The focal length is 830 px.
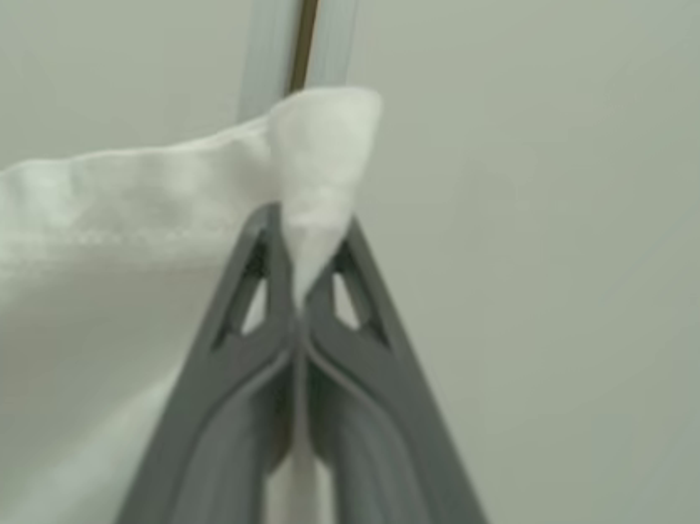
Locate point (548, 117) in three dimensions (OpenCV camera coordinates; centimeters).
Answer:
(11.6, -8.5, 49.1)

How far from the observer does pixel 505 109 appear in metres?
0.493

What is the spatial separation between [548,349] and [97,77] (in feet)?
1.100

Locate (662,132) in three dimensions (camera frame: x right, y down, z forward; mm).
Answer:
(177, -75, 482)

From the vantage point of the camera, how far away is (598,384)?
49.9cm

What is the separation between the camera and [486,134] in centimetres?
49.6

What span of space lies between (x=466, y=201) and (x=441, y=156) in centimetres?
3.1

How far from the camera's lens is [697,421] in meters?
0.494

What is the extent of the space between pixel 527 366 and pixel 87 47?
0.349 meters

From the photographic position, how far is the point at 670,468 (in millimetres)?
498

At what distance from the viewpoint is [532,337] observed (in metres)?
0.502

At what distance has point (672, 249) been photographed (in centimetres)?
48.8

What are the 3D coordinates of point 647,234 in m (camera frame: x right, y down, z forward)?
(0.168, -0.017, 0.489)

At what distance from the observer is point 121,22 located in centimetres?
53.3

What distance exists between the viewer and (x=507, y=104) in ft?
1.618
